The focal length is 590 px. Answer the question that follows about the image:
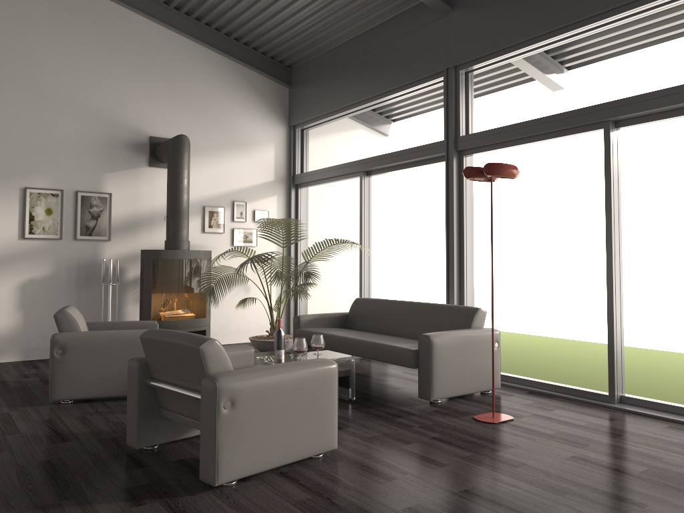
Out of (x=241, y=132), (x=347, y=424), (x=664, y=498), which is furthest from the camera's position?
(x=241, y=132)

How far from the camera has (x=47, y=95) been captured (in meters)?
6.79

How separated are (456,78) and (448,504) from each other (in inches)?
171

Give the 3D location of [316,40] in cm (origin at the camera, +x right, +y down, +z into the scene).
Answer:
(-33, -249, 764)

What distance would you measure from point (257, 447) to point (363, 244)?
4437mm

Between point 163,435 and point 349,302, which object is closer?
point 163,435

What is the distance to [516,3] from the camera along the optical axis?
210 inches

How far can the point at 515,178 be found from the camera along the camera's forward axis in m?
4.20

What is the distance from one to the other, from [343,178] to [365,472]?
4.91m

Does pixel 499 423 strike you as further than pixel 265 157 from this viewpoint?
No

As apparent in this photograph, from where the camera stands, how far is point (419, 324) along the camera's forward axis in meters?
5.55

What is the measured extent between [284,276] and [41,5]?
4388 millimetres

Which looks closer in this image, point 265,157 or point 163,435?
point 163,435

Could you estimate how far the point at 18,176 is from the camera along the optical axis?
658 centimetres

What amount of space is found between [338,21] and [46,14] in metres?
3.37

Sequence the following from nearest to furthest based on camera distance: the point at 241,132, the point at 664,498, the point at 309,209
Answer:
the point at 664,498 → the point at 241,132 → the point at 309,209

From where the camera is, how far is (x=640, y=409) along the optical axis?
14.4 ft

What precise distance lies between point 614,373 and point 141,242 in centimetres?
545

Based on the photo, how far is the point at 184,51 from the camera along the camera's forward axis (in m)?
7.75

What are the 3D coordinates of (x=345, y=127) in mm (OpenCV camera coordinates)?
(57, -1656, 9219)

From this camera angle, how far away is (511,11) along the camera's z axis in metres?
5.37

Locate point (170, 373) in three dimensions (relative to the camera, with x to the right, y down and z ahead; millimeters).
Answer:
(-937, 767, 3238)

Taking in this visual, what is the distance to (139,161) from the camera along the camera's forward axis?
736 cm
